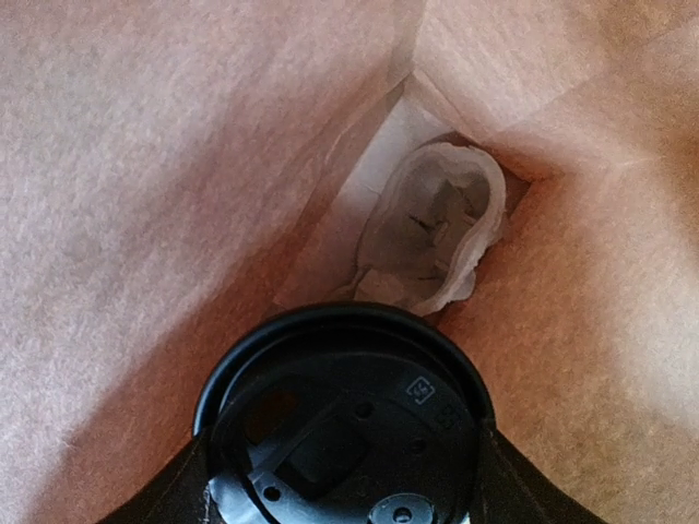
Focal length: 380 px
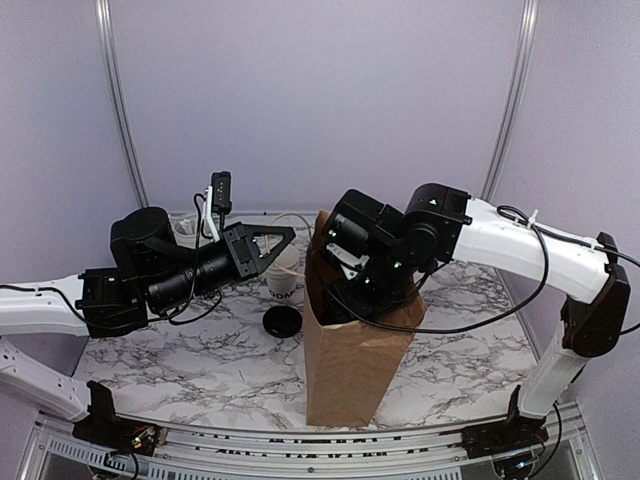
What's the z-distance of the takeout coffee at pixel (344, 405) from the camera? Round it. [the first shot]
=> The camera is separated from the takeout coffee at pixel (344, 405) by 3 in.
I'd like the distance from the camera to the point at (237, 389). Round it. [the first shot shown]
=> The range from the camera to the point at (237, 389) is 3 in.
